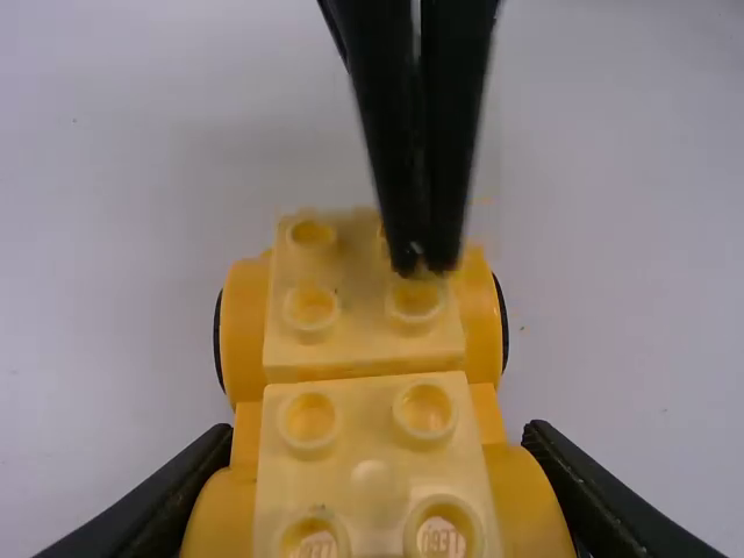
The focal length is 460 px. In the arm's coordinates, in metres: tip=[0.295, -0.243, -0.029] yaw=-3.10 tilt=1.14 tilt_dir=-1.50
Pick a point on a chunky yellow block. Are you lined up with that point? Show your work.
Chunky yellow block: pixel (373, 464)
Going straight down, the gripper lands at: (384, 448)
Gap right in the picture ~ 0.000 m
Gap up in the picture ~ -0.013 m
Picture right, in the arm's axes = (cos(yaw), sin(yaw)) = (cos(-3.10), sin(-3.10)) = (-0.999, -0.042)
Picture up, in the arm's axes = (-sin(yaw), cos(yaw)) = (0.042, -0.999)
Move = gap right * picture right + gap up * picture up = 0.000 * (-0.999, -0.042) + (-0.013) * (0.042, -0.999) = (-0.001, 0.013) m
New position = tip + move = (0.295, -0.243) + (-0.001, 0.013) = (0.294, -0.230) m
Distance to move = sqrt((-0.001)**2 + 0.013**2) = 0.013 m
Lined up (within 0.02 m)? 0.013 < 0.02, so yes
